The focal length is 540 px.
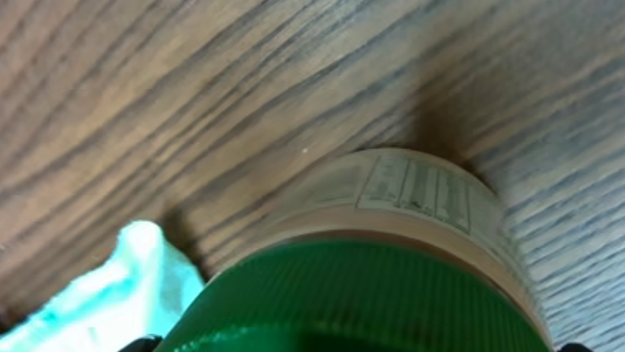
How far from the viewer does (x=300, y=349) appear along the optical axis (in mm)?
61

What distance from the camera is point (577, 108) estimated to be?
0.403 feet

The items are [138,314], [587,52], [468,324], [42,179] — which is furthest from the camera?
[42,179]

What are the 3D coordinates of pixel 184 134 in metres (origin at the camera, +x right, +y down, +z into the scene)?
(-0.035, -0.011, 0.152)

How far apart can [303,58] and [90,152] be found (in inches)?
2.76

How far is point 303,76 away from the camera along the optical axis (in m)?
0.138

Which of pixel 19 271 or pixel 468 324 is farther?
pixel 19 271

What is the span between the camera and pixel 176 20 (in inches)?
5.65

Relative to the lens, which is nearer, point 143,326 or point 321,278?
point 321,278

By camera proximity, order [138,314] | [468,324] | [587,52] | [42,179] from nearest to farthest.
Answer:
[468,324] < [587,52] < [138,314] < [42,179]

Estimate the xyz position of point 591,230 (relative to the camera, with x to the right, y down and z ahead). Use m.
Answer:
(0.071, 0.014, 0.129)

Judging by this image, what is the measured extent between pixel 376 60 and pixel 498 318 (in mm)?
78

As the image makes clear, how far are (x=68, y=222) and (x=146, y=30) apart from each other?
0.213 feet

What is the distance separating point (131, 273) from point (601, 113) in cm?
12.3

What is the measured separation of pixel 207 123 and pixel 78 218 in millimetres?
54

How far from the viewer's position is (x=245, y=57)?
0.141m

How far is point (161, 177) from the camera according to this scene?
0.157 metres

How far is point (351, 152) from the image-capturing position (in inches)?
5.52

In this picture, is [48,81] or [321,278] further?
[48,81]

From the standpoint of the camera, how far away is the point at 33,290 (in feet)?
0.593

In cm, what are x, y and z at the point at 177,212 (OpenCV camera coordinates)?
(-3.8, 1.0, 15.9)

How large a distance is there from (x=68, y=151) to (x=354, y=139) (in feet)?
0.279

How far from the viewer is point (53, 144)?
0.164 meters
